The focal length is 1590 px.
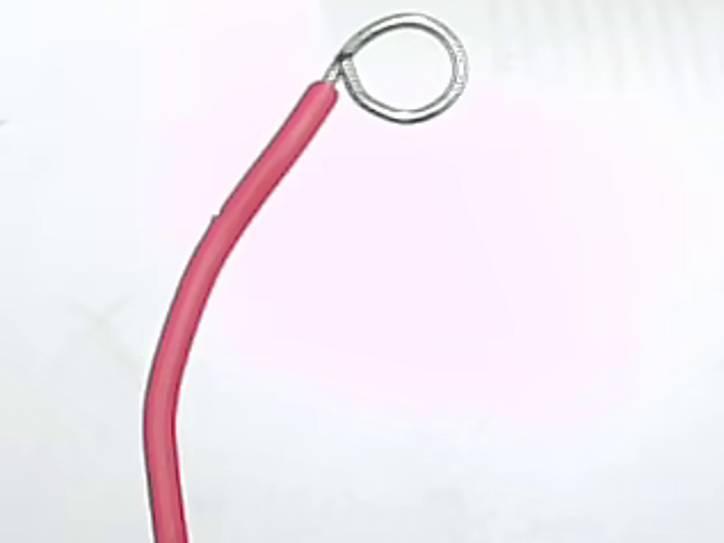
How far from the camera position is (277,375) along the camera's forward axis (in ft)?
0.81

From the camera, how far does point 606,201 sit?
0.26 meters

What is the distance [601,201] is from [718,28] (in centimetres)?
4.6

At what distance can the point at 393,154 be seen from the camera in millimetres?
266

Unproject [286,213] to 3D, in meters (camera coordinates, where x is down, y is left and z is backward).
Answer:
(-0.010, 0.012, -0.260)

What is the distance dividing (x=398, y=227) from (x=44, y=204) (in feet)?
0.19

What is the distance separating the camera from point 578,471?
24.2 centimetres

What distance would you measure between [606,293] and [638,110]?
0.121ft

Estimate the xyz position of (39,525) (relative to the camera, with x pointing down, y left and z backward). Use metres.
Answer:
(0.038, 0.049, -0.233)

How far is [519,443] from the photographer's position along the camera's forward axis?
0.24 meters

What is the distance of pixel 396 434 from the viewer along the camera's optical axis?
24.4 cm

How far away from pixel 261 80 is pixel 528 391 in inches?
2.81

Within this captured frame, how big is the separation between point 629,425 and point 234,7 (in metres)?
0.10

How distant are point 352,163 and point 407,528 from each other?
64 millimetres

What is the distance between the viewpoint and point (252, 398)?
0.24m

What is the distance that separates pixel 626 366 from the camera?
0.823 feet

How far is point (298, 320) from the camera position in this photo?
0.823 feet

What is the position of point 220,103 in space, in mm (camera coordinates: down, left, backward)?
(-29, 24, -268)
